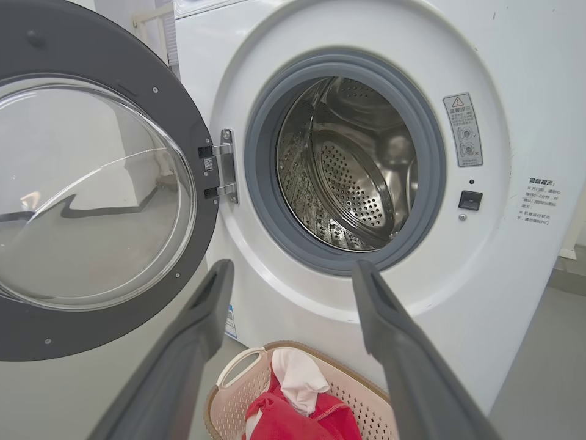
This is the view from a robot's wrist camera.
From the viewpoint of this photo, the point at (292,391) is 0.529 metres away.
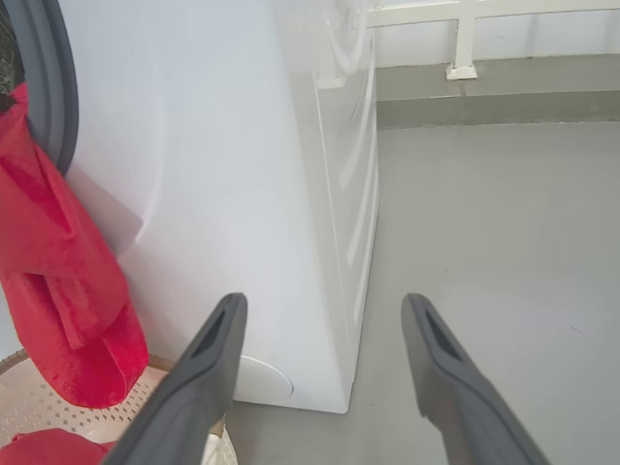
From the viewpoint of this photo, the point at (423,94) is 1.048 metres away.
